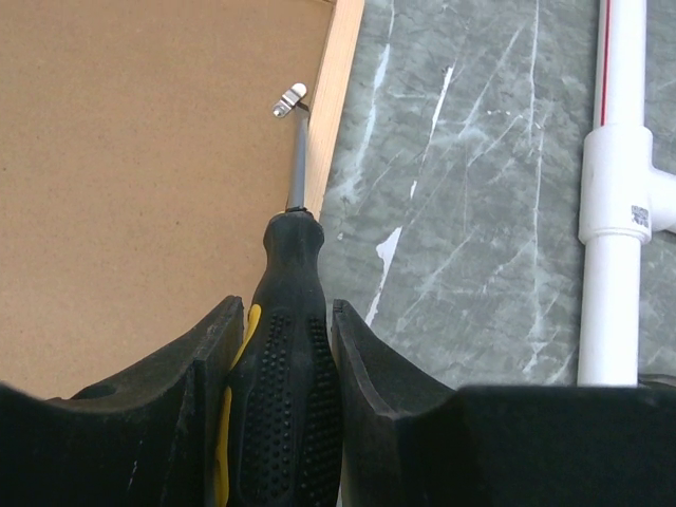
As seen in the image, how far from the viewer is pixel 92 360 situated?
18.2 cm

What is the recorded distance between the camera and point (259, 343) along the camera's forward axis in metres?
0.11

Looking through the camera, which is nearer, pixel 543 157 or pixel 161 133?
pixel 161 133

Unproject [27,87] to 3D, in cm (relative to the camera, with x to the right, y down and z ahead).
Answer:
(-14.2, -7.6, 19.8)

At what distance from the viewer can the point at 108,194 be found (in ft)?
0.65

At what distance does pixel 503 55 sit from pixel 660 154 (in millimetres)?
124

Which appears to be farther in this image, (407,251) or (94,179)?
(407,251)

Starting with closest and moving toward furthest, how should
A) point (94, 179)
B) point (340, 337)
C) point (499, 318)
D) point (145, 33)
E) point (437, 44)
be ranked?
point (340, 337) < point (94, 179) < point (145, 33) < point (499, 318) < point (437, 44)

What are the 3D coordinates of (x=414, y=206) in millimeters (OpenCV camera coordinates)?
(41, -26, 252)

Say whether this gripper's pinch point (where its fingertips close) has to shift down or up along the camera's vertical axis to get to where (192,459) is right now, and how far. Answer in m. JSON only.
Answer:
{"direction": "down", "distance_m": 0.021}

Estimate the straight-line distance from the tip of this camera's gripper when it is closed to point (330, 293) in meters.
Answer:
0.08

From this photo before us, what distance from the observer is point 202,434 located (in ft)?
0.30

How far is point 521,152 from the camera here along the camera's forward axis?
282 mm

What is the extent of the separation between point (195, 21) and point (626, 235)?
252 millimetres

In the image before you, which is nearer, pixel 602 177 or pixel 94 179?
pixel 94 179

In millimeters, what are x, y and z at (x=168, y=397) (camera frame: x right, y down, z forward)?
(-27, 22, 70)

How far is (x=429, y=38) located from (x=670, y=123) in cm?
17.8

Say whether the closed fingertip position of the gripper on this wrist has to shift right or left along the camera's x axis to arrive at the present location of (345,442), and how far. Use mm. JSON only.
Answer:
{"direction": "right", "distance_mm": 18}

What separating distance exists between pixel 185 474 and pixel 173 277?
0.13 metres

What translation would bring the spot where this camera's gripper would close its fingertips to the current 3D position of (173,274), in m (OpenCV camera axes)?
(-0.057, -0.009, 0.050)

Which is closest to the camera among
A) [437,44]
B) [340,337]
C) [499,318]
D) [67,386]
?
[340,337]

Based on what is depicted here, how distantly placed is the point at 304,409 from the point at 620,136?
254mm

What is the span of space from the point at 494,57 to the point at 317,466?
0.910 ft

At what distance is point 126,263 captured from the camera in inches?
7.63

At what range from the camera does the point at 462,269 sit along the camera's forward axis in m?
0.25

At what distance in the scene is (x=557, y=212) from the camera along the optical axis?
0.914 ft

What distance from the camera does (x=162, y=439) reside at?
6.6 cm
